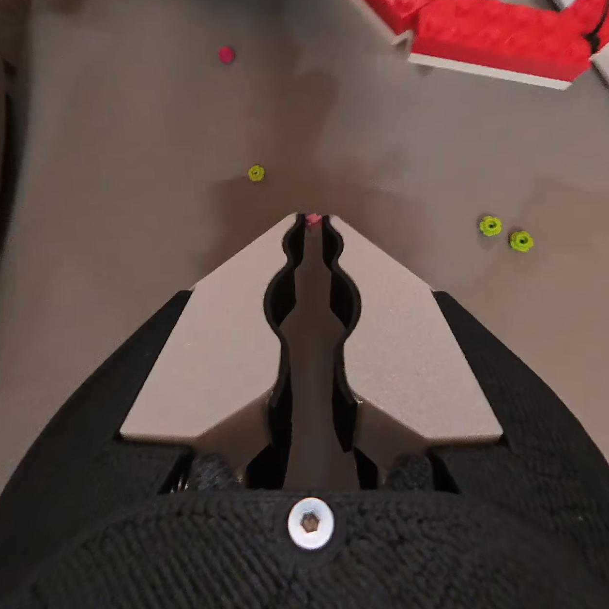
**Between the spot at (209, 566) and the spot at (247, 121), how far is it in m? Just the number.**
0.175

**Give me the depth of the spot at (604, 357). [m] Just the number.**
0.136

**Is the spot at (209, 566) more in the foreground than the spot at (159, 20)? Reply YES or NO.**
YES.

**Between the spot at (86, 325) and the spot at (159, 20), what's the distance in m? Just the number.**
0.167

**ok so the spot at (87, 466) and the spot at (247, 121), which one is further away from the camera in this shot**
spot at (247, 121)

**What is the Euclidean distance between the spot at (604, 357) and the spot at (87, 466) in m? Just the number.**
0.155

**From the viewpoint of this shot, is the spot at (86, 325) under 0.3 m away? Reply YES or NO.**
YES.

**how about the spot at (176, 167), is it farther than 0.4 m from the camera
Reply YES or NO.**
NO.

